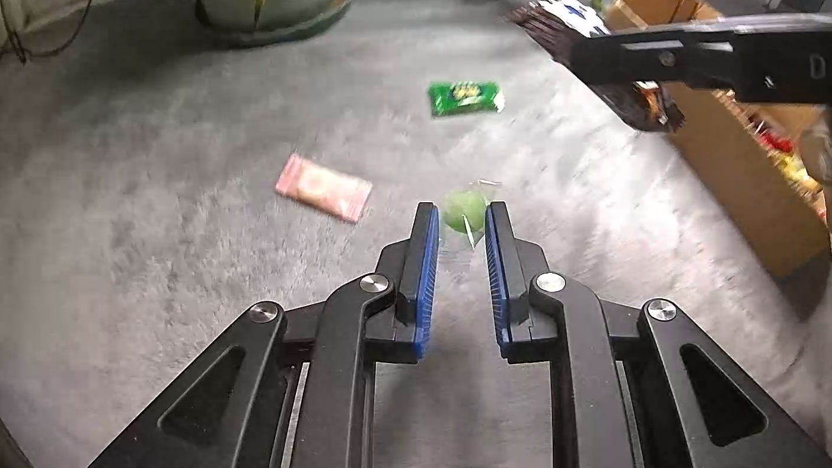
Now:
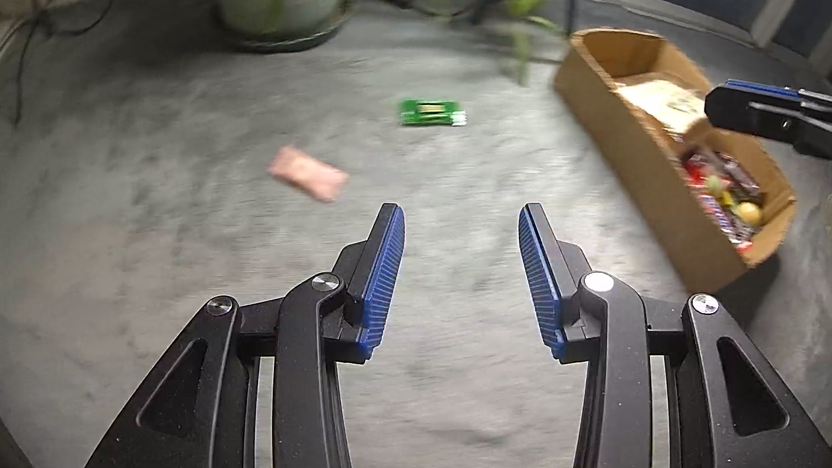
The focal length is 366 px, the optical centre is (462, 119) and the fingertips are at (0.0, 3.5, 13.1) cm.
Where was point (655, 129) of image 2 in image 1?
[722, 95]
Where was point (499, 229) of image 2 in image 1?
[571, 231]
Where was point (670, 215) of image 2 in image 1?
[746, 190]
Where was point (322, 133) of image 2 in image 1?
[337, 135]
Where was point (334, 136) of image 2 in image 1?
[351, 137]
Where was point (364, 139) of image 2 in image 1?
[389, 138]
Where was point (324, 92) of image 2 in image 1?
[333, 86]
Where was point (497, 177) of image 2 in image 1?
[557, 167]
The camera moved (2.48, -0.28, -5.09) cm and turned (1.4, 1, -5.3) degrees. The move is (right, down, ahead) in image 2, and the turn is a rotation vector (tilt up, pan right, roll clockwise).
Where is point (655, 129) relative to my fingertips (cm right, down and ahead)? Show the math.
In image 1: (722, 95)
Lens distortion: too large to triangulate
Estimated depth ≈ 28.2 cm
Right of the camera ≈ 16.6 cm
Down from the camera ≈ 0.9 cm
Offset = (right, down, depth) - fingertips = (16.6, 0.9, 28.2) - (0.0, 3.5, 13.1) = (16.6, -2.6, 15.1) cm
Between the fingers? no
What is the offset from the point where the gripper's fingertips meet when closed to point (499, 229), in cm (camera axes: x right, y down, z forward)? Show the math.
In image 1: (571, 231)
Lens distortion: too large to triangulate
Estimated depth ≈ 23.8 cm
Right of the camera ≈ 2.5 cm
Down from the camera ≈ 7.5 cm
Offset = (right, down, depth) - fingertips = (2.5, 7.5, 23.8) - (0.0, 3.5, 13.1) = (2.5, 4.0, 10.7) cm
Between the fingers? no
